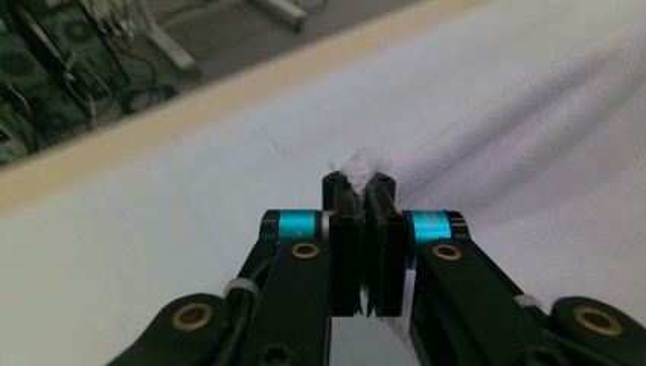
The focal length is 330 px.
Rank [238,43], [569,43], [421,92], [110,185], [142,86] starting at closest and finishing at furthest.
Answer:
[110,185] < [421,92] < [569,43] < [142,86] < [238,43]

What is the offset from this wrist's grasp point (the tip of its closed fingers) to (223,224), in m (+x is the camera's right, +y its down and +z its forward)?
(-0.072, 0.018, 0.092)

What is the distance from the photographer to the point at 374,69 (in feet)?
0.969

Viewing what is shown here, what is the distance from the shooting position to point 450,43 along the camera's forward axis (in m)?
0.318

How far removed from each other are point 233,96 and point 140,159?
9.6cm

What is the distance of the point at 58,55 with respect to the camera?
1.131 metres

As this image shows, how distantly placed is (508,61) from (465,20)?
8.2cm

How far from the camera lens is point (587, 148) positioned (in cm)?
21.6

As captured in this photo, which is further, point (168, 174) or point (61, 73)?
point (61, 73)

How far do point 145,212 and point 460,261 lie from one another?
20.4 cm

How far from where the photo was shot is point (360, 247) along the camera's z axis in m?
0.082

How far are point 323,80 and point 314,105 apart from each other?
0.114ft

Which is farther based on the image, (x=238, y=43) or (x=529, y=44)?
(x=238, y=43)

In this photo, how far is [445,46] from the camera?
31.4cm

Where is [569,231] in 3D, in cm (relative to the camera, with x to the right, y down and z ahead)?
(14.2, 2.8, 18.9)

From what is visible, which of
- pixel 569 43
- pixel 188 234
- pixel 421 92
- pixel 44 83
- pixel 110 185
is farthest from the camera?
pixel 44 83

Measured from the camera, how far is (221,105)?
285 millimetres

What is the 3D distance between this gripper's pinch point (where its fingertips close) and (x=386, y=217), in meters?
0.034

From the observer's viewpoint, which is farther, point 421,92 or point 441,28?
point 441,28

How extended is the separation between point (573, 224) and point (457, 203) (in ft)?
0.224

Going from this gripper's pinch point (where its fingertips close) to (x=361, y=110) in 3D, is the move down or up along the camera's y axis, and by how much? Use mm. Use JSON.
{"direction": "up", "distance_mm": 65}

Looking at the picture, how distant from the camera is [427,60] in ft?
0.987

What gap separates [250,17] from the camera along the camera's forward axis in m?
1.644

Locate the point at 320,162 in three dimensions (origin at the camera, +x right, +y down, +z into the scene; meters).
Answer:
(-0.002, -0.014, 0.231)

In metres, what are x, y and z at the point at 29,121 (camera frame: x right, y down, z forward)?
(-1.001, -0.211, 1.118)

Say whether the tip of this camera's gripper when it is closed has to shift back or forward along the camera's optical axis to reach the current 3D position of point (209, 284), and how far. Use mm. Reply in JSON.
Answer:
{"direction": "forward", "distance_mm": 69}

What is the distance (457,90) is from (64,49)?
1.390 meters
